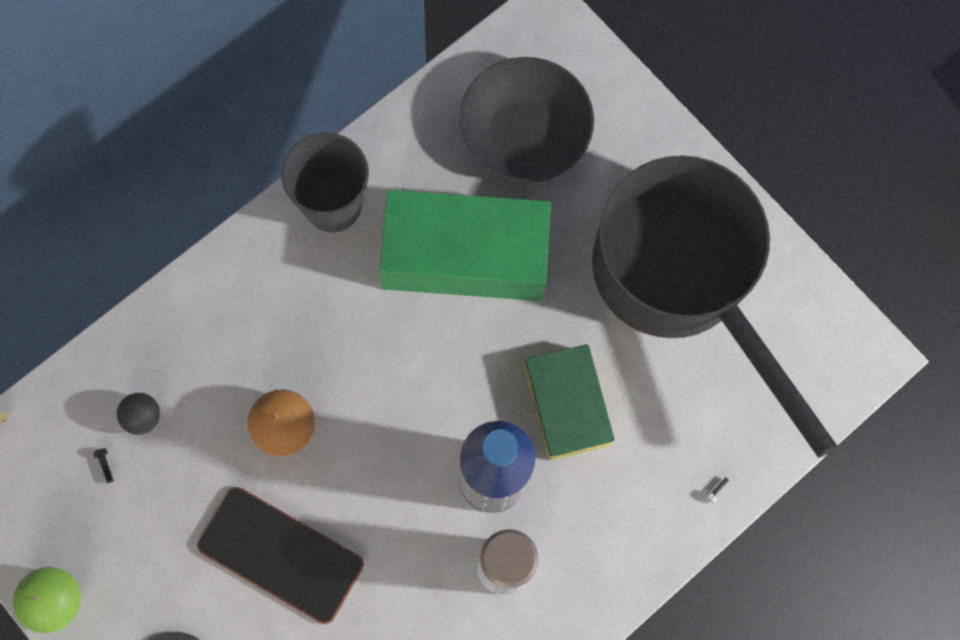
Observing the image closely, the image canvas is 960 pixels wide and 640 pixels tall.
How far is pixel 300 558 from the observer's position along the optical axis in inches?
50.89

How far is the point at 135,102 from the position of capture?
1.58m

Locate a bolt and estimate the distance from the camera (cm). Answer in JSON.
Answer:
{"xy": [104, 464], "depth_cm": 130.9}

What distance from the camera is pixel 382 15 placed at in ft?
6.17

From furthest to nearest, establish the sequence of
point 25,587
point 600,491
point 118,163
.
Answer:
point 118,163, point 600,491, point 25,587

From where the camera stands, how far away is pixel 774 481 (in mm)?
1331

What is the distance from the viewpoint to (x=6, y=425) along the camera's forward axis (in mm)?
1327

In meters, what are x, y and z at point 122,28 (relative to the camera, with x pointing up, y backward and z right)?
(0.320, -1.433, -0.392)

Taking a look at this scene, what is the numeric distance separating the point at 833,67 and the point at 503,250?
1323 millimetres

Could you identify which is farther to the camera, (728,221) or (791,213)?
(791,213)

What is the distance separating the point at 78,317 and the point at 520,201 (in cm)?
92.3

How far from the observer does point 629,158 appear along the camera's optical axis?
1415 millimetres

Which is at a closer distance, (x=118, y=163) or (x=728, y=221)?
(x=728, y=221)

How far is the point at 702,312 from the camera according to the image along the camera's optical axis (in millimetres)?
1370

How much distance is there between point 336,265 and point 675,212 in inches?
14.39

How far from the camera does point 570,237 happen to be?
1391 mm

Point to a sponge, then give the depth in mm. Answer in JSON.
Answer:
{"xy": [568, 402], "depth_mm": 1313}

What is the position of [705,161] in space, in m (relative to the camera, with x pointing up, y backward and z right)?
(0.160, -1.314, 0.227)

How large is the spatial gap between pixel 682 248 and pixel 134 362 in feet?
1.92
